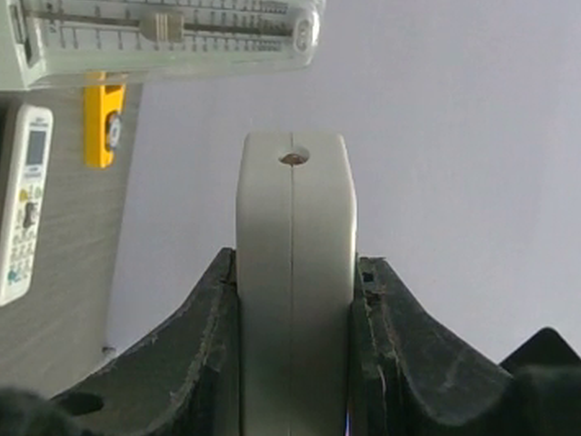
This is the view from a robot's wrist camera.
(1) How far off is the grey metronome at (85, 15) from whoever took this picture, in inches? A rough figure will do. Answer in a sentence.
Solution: The range from the camera to the grey metronome at (85, 15) is 13 in.
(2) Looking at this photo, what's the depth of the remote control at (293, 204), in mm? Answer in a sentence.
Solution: From where the picture was taken, the remote control at (293, 204) is about 115 mm away.
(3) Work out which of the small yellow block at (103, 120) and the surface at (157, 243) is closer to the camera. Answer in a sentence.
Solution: Comparing the small yellow block at (103, 120) with the surface at (157, 243), the nearer to the camera is the small yellow block at (103, 120).
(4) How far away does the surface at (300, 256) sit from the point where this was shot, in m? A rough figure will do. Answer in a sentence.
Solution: From the viewpoint of this photo, the surface at (300, 256) is 0.12 m away.
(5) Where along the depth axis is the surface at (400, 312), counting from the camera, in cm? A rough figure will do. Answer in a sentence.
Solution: Looking through the camera, the surface at (400, 312) is about 11 cm away.
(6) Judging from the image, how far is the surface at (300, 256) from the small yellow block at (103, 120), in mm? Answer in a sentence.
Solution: The direct distance between the surface at (300, 256) and the small yellow block at (103, 120) works out to 557 mm.
